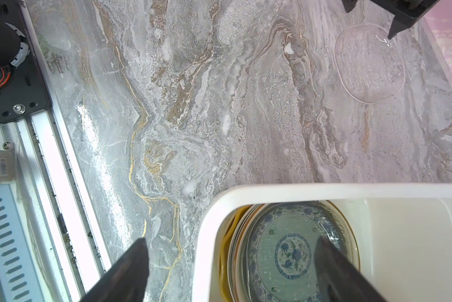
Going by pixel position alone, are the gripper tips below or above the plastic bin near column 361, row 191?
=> Below
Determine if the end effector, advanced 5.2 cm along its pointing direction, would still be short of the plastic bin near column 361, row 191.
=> Yes
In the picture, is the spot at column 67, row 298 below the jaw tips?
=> Yes
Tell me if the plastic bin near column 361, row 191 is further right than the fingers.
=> Yes
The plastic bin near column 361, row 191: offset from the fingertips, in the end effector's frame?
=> Right: 12.3 cm, down: 6.2 cm and forward: 10.2 cm
